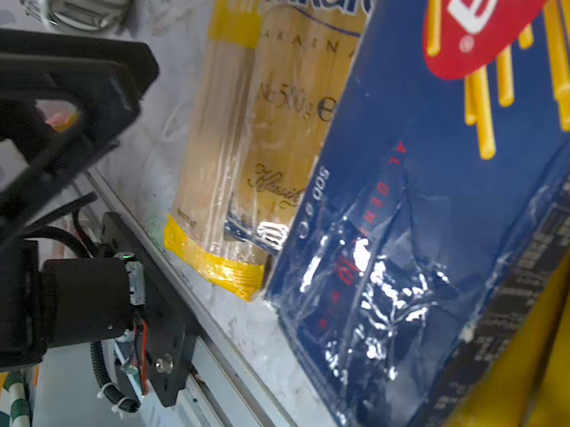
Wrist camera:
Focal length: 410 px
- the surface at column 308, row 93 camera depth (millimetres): 176
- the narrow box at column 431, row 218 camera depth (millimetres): 95
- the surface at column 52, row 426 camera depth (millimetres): 626
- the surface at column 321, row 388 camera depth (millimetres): 124
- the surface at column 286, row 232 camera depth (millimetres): 185
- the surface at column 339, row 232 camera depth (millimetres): 119
